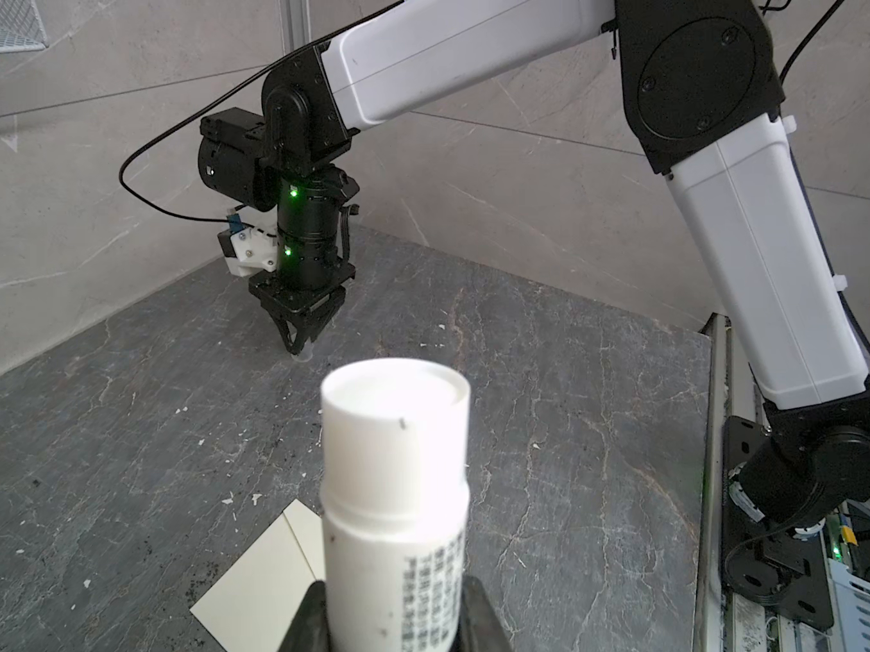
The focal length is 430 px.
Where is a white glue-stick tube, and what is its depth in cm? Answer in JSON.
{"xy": [393, 492], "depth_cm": 6.0}
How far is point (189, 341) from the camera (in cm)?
54.2
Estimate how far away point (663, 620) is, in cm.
32.4
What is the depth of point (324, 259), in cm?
41.2
